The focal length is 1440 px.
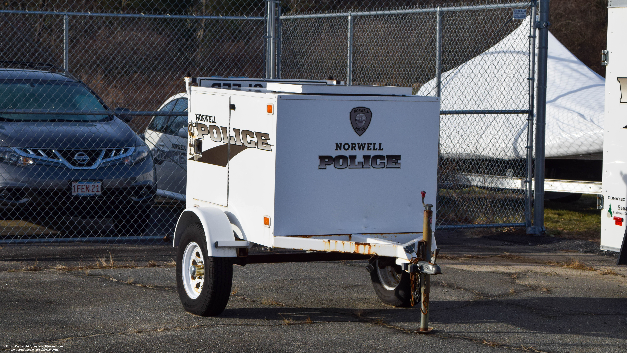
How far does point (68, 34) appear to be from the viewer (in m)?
17.7

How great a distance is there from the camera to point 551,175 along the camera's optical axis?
22797 millimetres

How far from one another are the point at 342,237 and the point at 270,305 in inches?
65.1

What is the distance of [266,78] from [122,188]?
227 cm

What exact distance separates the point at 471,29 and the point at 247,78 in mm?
19484

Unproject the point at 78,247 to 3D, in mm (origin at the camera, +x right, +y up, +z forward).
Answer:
(-2650, -800, 16234)

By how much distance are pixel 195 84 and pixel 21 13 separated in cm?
501

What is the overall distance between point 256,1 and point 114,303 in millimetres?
13115

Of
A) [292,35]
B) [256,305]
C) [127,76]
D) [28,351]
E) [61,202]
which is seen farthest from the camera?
[127,76]

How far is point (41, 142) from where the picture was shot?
15.7 metres

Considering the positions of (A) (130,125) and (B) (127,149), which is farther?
(A) (130,125)

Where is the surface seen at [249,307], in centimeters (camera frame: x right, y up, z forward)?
(-51, -105, 1159)

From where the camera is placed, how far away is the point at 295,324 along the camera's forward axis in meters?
10.7

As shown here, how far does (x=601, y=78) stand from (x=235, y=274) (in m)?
11.7

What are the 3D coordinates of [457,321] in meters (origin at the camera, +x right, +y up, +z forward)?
(1.10, -1.11, 11.02)

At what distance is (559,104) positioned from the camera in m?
22.5

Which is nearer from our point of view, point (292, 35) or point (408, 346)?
point (408, 346)

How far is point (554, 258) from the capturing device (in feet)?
53.6

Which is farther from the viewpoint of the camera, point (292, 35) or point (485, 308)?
point (292, 35)

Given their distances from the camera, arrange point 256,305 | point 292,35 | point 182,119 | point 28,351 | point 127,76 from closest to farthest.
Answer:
point 28,351 → point 256,305 → point 182,119 → point 292,35 → point 127,76

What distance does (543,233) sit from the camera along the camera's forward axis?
19.1 metres

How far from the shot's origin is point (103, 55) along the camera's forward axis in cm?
4300

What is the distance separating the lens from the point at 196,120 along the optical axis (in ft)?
38.6
